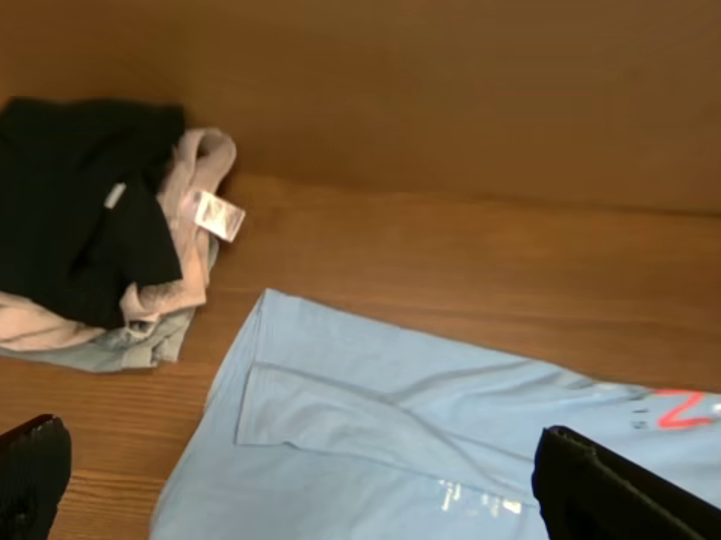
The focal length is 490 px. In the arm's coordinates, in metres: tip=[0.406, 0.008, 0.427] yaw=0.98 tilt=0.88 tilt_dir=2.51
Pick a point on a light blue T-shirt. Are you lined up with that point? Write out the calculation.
Light blue T-shirt: pixel (368, 434)
Where the gripper would land if lowered vertically: (280, 480)
Gap right in the picture ≈ 0.092 m
Gap up in the picture ≈ 0.046 m
Picture right, in the arm's axes = (cos(yaw), sin(yaw)) = (cos(0.98), sin(0.98)) = (0.557, 0.830)
Picture up, in the arm's axes = (-sin(yaw), cos(yaw)) = (-0.830, 0.557)
Move = gap right · picture right + gap up · picture up = 0.092 · (0.557, 0.830) + 0.046 · (-0.830, 0.557) = (0.013, 0.102) m
Goal = tip + move = (0.406, 0.008) + (0.013, 0.102) = (0.419, 0.110) m
Length of the move = √(0.013² + 0.102²) = 0.103 m
Lined up (within 0.02 m)? 0.103 ≥ 0.02, so no
